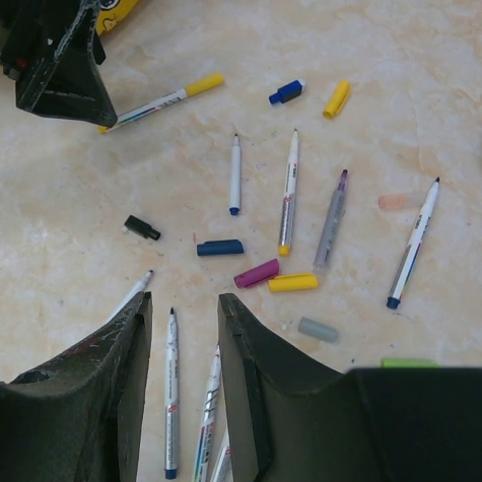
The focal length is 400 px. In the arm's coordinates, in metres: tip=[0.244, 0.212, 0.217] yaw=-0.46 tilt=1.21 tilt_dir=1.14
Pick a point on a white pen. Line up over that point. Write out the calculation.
White pen: pixel (173, 339)
Spot straight below the gripper: (203, 348)
Error right in the picture ≈ -0.026 m
Error up in the picture ≈ 0.007 m
Picture right, in the arm's axes = (cos(yaw), sin(yaw)) = (cos(-0.46), sin(-0.46)) = (0.896, -0.444)
Picture up, in the arm's axes = (-sin(yaw), cos(yaw)) = (0.444, 0.896)
Move = error right * picture right + error up * picture up = -0.026 * (0.896, -0.444) + 0.007 * (0.444, 0.896) = (-0.020, 0.018) m
New position = tip + move = (0.244, 0.212) + (-0.020, 0.018) = (0.224, 0.230) m
Distance to move = sqrt((-0.020)^2 + 0.018^2) = 0.027 m
Lined up before the move (within 0.02 m)? 0.027 >= 0.02, so no
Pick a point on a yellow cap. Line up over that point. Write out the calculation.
Yellow cap: pixel (342, 91)
Spot straight below the gripper: (203, 348)
Error right in the picture ≈ 0.142 m
Error up in the picture ≈ 0.250 m
Picture right, in the arm's axes = (cos(yaw), sin(yaw)) = (cos(-0.46), sin(-0.46)) = (0.896, -0.444)
Picture up, in the arm's axes = (-sin(yaw), cos(yaw)) = (0.444, 0.896)
Move = error right * picture right + error up * picture up = 0.142 * (0.896, -0.444) + 0.250 * (0.444, 0.896) = (0.238, 0.161) m
New position = tip + move = (0.244, 0.212) + (0.238, 0.161) = (0.482, 0.373) m
Distance to move = sqrt(0.238^2 + 0.161^2) = 0.287 m
Lined up before the move (within 0.02 m)? 0.287 >= 0.02, so no
